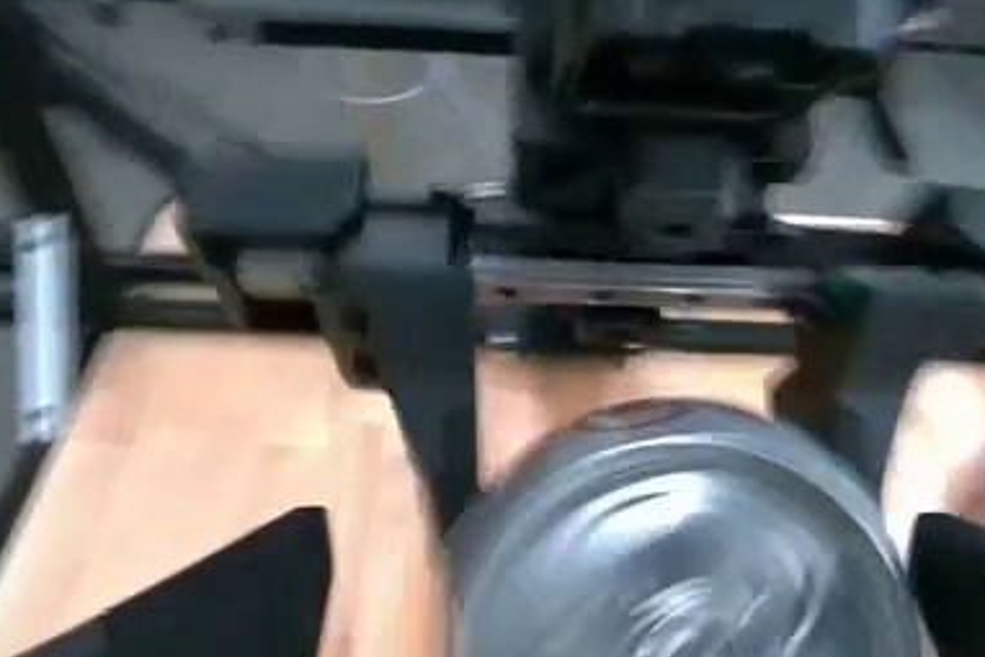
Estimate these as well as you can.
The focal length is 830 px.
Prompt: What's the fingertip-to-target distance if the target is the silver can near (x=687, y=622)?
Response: 0.014 meters

